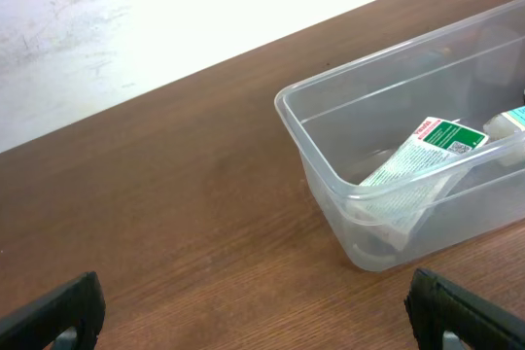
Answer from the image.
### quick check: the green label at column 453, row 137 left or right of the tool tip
Right

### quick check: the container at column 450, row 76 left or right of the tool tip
Right

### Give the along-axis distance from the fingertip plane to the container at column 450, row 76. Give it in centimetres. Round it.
22 centimetres

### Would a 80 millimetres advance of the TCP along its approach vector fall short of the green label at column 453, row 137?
Yes

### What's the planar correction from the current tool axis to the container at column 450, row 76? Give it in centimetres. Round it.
17 centimetres right, 3 centimetres up

